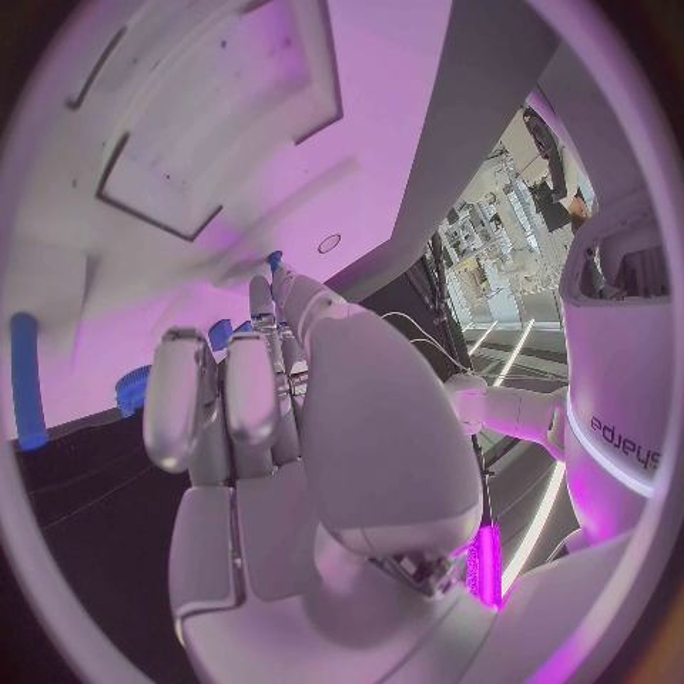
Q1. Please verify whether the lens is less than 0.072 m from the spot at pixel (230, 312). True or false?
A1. False

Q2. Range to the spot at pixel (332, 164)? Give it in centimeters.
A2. Approximately 8.9 cm

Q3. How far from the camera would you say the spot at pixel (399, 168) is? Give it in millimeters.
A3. Approximately 121 mm

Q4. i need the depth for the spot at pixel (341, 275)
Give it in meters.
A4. Approximately 0.282 m

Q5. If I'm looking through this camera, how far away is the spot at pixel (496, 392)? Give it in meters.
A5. Approximately 0.356 m

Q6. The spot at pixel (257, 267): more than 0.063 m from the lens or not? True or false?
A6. True

